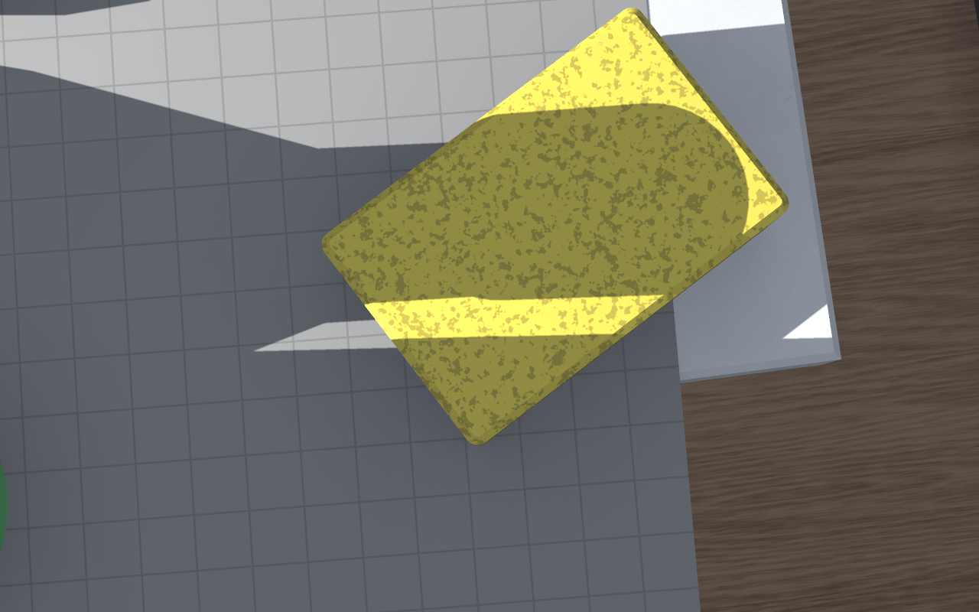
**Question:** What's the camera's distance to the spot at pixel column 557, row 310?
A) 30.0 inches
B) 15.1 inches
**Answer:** B)

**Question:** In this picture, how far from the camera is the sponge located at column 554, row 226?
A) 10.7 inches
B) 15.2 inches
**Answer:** B)

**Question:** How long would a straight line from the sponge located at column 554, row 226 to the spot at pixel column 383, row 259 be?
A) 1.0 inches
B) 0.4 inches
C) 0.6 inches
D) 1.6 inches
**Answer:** D)

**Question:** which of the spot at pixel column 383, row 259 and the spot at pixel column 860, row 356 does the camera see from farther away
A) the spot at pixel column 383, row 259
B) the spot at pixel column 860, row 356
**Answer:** B)

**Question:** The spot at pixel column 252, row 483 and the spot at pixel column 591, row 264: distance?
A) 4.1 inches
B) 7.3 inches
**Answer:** A)

